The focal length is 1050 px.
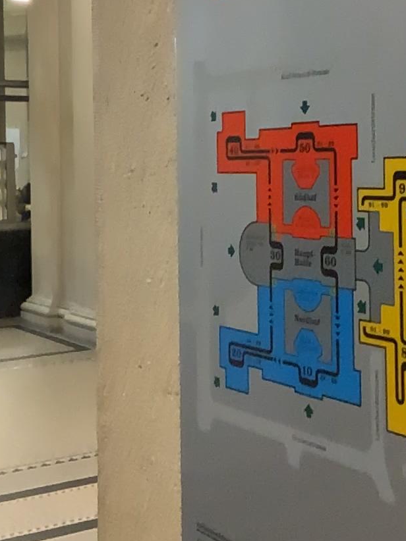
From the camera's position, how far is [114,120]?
1126 millimetres

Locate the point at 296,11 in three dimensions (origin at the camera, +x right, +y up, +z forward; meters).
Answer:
(0.07, 0.21, 0.82)

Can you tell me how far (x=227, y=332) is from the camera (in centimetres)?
94

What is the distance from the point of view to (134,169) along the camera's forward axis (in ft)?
3.60

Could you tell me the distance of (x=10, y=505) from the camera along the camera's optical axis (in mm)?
5030

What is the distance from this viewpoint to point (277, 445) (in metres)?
0.89

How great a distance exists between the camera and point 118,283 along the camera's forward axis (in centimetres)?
114

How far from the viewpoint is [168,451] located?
107 centimetres

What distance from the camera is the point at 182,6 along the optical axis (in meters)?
0.97

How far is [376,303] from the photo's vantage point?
2.52 feet
